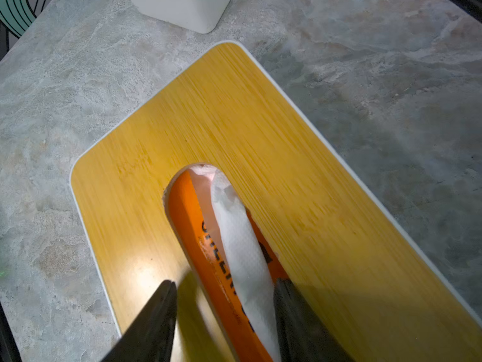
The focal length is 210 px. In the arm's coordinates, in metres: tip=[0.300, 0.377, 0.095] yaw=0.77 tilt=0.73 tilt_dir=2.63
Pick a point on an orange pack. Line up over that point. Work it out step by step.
Orange pack: at (192, 244)
Spot straight below the gripper: (223, 291)
Error right in the image ≈ -0.017 m
Error up in the image ≈ 0.017 m
Image right, in the arm's axes = (cos(yaw), sin(yaw)) = (cos(0.77), sin(0.77)) = (0.718, 0.696)
Image up, in the arm's axes = (-sin(yaw), cos(yaw)) = (-0.696, 0.718)
Move = error right * image right + error up * image up = -0.017 * (0.718, 0.696) + 0.017 * (-0.696, 0.718) = (-0.024, 0.000) m
Goal = tip + move = (0.300, 0.377) + (-0.024, 0.000) = (0.276, 0.377) m
Length of the move = sqrt((-0.024)^2 + 0.000^2) = 0.024 m
Lined up to begin with (within 0.02 m)? 0.024 >= 0.02, so no
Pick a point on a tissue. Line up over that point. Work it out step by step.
Tissue: at (239, 244)
Spot straight below the gripper: (223, 291)
Error right in the image ≈ 0.007 m
Error up in the image ≈ 0.019 m
Image right, in the arm's axes = (cos(yaw), sin(yaw)) = (cos(0.77), sin(0.77)) = (0.718, 0.696)
Image up, in the arm's axes = (-sin(yaw), cos(yaw)) = (-0.696, 0.718)
Move = error right * image right + error up * image up = 0.007 * (0.718, 0.696) + 0.019 * (-0.696, 0.718) = (-0.008, 0.019) m
Goal = tip + move = (0.300, 0.377) + (-0.008, 0.019) = (0.292, 0.396) m
Length of the move = sqrt((-0.008)^2 + 0.019^2) = 0.021 m
Lined up to begin with (within 0.02 m)? 0.021 >= 0.02, so no
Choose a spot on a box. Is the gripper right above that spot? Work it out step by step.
Box: at (242, 113)
Spot straight below the gripper: (223, 291)
Error right in the image ≈ 0.009 m
Error up in the image ≈ 0.080 m
Image right, in the arm's axes = (cos(yaw), sin(yaw)) = (cos(0.77), sin(0.77)) = (0.718, 0.696)
Image up, in the arm's axes = (-sin(yaw), cos(yaw)) = (-0.696, 0.718)
Move = error right * image right + error up * image up = 0.009 * (0.718, 0.696) + 0.080 * (-0.696, 0.718) = (-0.049, 0.064) m
Goal = tip + move = (0.300, 0.377) + (-0.049, 0.064) = (0.251, 0.441) m
Length of the move = sqrt((-0.049)^2 + 0.064^2) = 0.081 m
Lined up (within 0.02 m)? 0.081 >= 0.02, so no
